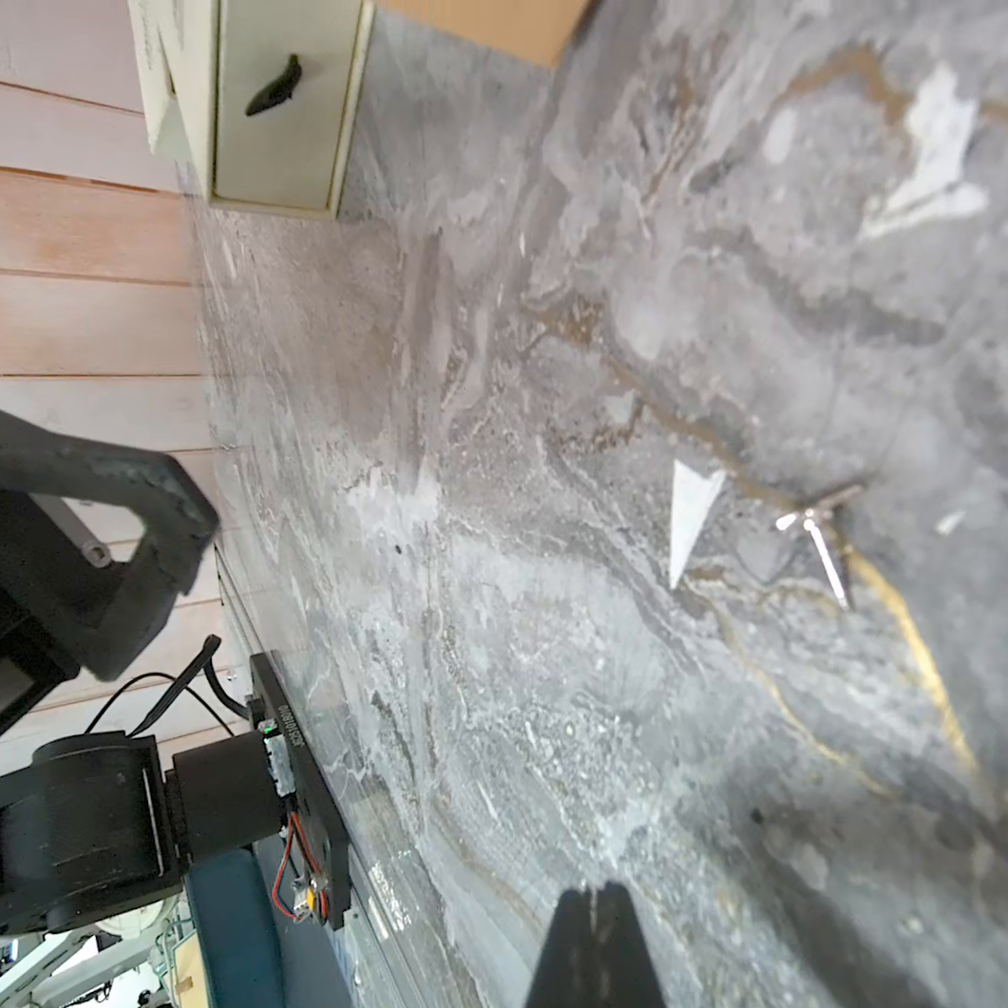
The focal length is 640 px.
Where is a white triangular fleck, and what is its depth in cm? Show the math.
Position in the image: (694, 492)
Edge pixels: (674, 587), (699, 475)
Size in the image = sqrt((699 - 674)**2 + (587 - 475)**2) = 115 px
Real size ~ 1.7 cm
Distance from the camera = focal length * real size / size in the image = 640 * 1.7 / 115 = 9.5 cm
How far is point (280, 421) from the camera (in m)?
0.307
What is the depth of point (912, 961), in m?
0.078
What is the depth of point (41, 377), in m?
0.523
